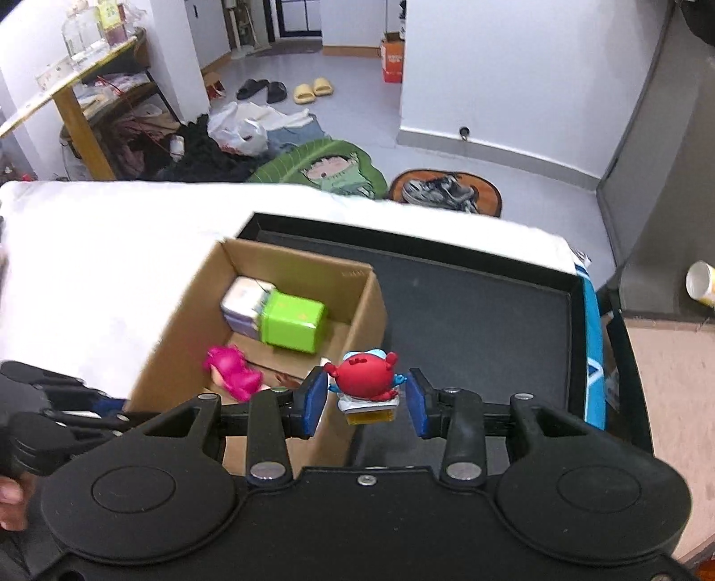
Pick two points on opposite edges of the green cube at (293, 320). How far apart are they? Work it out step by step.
Real size: about 4.8 cm
Edges: (286, 347), (300, 297)
Apparent size = sqrt((300 - 286)^2 + (347 - 297)^2) = 52 px
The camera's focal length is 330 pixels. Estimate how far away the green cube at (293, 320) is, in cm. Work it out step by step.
Distance = focal length * real size / apparent size = 330 * 4.8 / 52 = 30.5 cm
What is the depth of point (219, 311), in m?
0.312
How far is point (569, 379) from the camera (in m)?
0.297
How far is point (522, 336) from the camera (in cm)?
33.0
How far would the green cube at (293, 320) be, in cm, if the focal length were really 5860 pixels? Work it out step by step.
Distance = focal length * real size / apparent size = 5860 * 4.8 / 52 = 540.9 cm
